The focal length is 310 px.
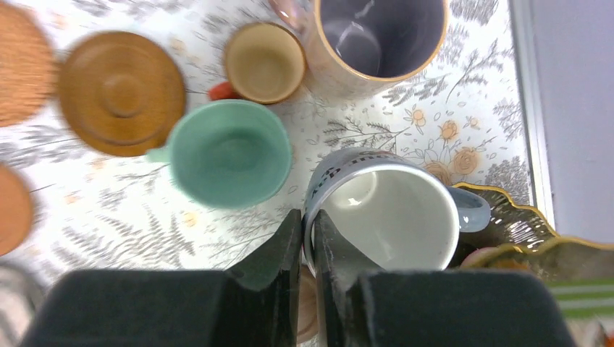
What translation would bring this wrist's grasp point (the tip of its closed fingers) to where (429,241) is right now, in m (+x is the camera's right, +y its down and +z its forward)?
(0.061, 0.014, 0.008)

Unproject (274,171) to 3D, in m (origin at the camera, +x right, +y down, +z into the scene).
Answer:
(-0.031, -0.005, 0.267)

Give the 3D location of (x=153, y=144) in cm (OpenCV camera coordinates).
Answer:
(-14.2, -2.9, 28.2)

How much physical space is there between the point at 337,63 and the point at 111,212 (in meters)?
0.248

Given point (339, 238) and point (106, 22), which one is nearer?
point (339, 238)

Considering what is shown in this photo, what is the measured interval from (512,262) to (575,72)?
26.8 cm

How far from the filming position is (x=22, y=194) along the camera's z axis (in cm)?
27.5

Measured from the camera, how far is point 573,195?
36.8 cm

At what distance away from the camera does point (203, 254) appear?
30.6cm

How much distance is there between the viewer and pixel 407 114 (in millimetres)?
323

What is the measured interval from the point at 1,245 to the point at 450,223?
36.6 cm

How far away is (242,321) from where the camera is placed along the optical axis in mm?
39

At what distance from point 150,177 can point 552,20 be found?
45.6 cm

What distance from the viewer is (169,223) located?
299 millimetres

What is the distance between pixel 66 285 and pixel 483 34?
39.5 cm

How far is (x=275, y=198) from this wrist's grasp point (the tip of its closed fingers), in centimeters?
16.6

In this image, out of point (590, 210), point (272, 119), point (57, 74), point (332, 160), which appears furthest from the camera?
point (590, 210)

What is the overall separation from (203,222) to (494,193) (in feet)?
0.932

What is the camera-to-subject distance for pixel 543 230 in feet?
1.024

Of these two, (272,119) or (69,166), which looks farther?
(69,166)

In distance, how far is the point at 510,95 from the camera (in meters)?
0.337

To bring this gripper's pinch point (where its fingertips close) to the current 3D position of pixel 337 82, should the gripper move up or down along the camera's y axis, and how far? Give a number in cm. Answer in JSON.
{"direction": "up", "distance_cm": 8.7}

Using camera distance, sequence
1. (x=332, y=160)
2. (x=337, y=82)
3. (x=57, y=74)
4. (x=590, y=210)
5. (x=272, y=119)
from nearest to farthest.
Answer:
1. (x=332, y=160)
2. (x=337, y=82)
3. (x=272, y=119)
4. (x=57, y=74)
5. (x=590, y=210)

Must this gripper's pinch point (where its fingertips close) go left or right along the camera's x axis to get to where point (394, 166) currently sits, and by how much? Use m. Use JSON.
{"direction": "right", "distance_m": 0.037}

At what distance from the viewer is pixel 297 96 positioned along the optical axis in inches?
12.01

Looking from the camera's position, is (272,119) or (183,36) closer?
(272,119)

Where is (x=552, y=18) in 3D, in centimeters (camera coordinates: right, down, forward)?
(26.8, -17.5, 34.2)
